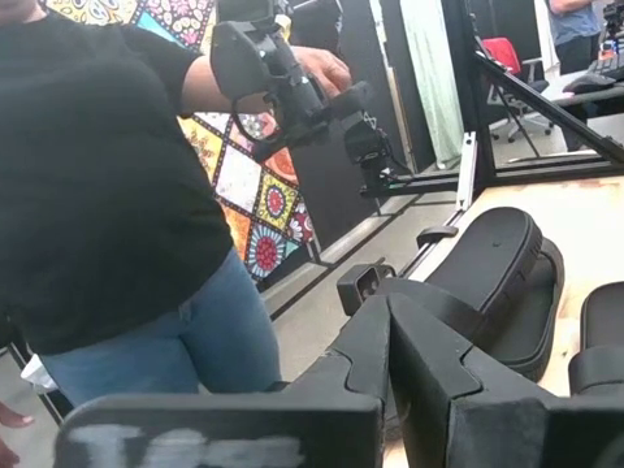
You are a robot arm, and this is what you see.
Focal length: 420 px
Q1. Give me the range from the camera to the spot at (289, 289). Roughly is fine.
A1. The spot at (289, 289) lies at roughly 291 centimeters from the camera.

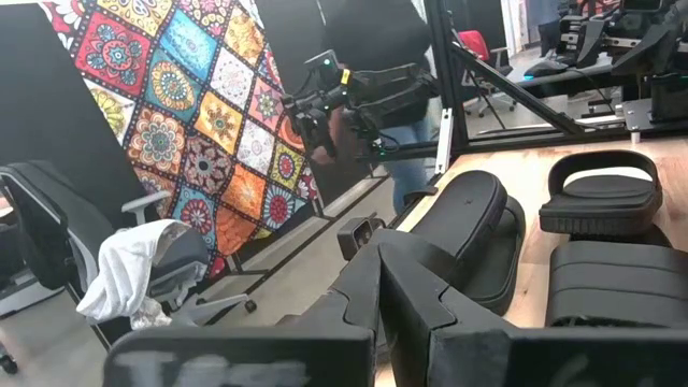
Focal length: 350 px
Q2. Give me the range from the camera to the spot at (284, 234). Roughly is fine.
A2. The spot at (284, 234) lies at roughly 277 centimeters from the camera.

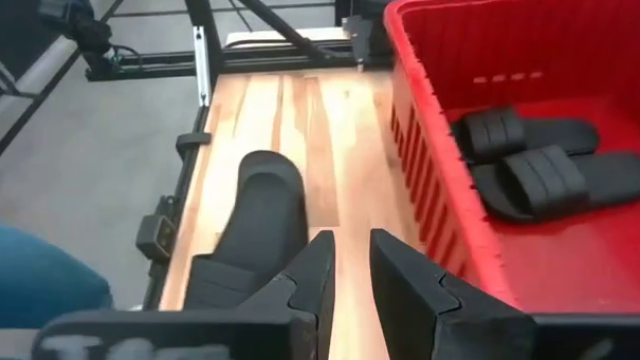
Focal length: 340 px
Q3. Give me the range from the camera to the spot at (585, 276). Roughly is fine.
A3. The spot at (585, 276) lies at roughly 41 centimeters from the camera.

